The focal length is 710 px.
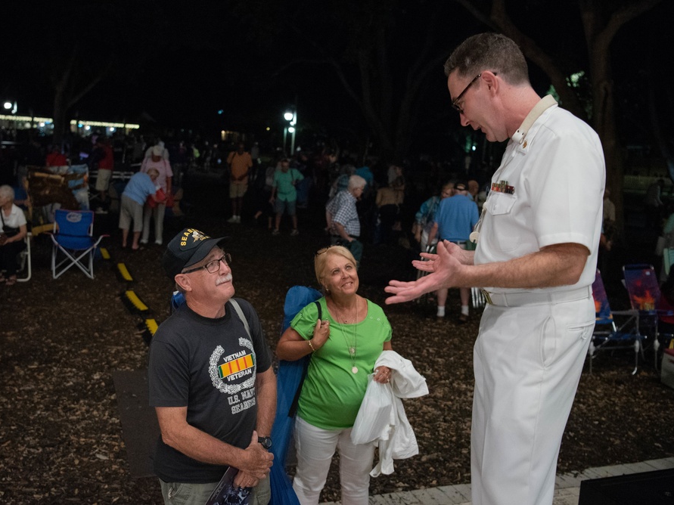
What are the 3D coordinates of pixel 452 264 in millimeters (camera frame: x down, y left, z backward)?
(32, -313, -1933)

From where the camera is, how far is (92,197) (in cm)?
1726

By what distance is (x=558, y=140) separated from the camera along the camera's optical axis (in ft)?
6.62

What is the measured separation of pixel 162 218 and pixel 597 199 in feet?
43.2

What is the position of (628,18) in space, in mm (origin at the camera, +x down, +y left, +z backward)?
(-5028, -6254, -15418)

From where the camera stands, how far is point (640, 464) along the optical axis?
19.6ft

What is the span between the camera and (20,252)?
11192 mm

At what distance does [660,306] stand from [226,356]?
761 centimetres

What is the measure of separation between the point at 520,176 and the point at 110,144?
18.5m

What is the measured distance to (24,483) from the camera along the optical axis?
490 cm

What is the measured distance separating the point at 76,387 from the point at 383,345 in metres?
3.81

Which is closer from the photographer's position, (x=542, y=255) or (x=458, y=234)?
(x=542, y=255)

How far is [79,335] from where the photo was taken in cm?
853

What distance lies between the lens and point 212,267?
311 cm

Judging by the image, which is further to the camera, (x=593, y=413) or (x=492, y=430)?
(x=593, y=413)

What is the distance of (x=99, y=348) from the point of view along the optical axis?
26.4 ft

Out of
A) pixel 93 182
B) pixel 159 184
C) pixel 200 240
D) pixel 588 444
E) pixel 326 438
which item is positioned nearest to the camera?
pixel 200 240

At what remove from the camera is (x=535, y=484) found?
2137 millimetres

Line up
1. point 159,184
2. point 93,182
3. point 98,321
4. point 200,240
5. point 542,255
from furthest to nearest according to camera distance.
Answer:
point 93,182 → point 159,184 → point 98,321 → point 200,240 → point 542,255

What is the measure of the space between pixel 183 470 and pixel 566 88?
50.5ft

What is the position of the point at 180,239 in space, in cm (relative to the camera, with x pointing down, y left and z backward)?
(-6, 70, -320)

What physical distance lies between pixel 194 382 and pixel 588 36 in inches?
620

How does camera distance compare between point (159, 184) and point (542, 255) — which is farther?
point (159, 184)
